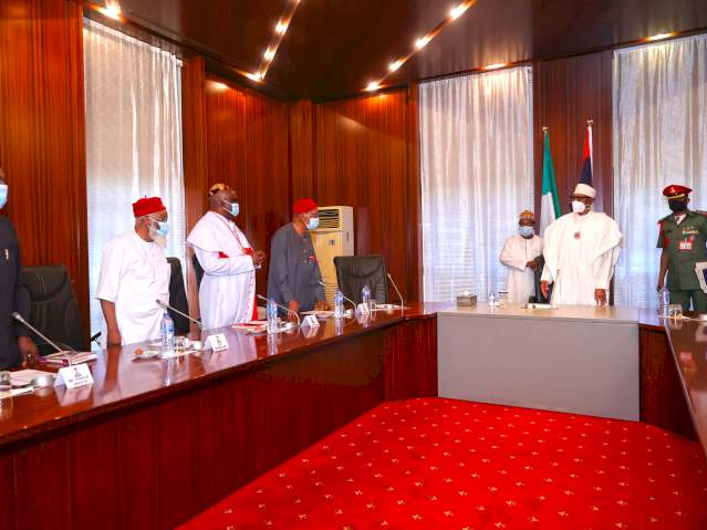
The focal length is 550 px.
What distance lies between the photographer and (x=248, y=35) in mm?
4833

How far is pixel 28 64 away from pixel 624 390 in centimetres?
442

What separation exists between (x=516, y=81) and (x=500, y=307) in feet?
9.90

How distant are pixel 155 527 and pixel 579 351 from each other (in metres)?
2.67

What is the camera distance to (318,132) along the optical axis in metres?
6.95

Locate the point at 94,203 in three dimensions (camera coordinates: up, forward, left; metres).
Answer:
(0.50, 4.35, 2.08)

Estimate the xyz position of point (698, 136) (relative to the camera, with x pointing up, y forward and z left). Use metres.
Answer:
(1.21, 5.30, -3.25)

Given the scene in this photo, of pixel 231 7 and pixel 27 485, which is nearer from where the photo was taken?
pixel 27 485

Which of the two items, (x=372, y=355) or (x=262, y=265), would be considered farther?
(x=262, y=265)

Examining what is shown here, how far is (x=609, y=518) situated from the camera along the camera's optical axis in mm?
2199

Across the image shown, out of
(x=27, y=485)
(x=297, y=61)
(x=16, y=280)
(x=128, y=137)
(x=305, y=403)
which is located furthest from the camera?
(x=297, y=61)

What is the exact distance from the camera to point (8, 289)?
2.30 metres

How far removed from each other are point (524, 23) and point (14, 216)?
4360 millimetres

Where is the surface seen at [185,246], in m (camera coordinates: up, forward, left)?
(0.18, 5.27, 1.62)

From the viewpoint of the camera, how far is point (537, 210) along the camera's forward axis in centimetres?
584

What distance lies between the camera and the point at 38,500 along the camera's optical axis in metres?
1.61

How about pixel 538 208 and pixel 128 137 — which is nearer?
pixel 128 137

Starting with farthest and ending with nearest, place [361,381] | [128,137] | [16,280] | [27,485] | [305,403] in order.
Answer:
1. [128,137]
2. [361,381]
3. [305,403]
4. [16,280]
5. [27,485]

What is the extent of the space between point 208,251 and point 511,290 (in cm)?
333

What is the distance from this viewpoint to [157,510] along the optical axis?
6.69ft

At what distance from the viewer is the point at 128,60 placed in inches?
185

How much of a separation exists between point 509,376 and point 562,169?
2856mm

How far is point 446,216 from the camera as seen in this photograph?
21.1 ft
